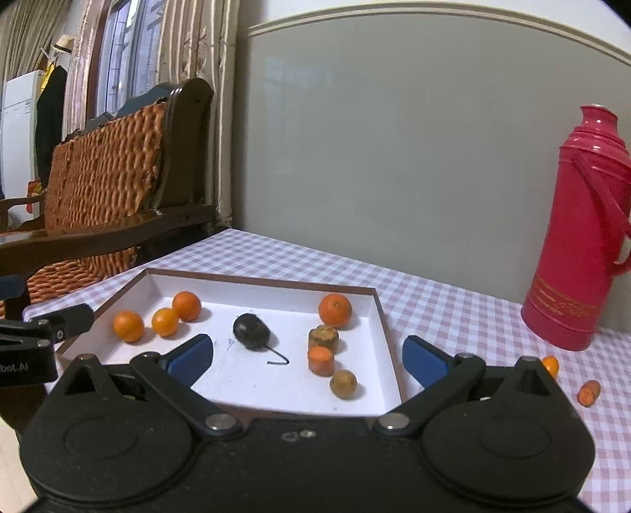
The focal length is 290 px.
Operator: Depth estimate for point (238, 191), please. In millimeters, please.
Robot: 758 mm
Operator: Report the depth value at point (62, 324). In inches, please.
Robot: 4.8 in
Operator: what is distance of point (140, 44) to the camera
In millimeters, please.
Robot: 1011 mm
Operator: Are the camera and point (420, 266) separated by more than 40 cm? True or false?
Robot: True
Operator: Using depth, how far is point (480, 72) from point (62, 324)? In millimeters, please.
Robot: 647 mm
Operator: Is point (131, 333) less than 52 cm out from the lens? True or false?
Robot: True
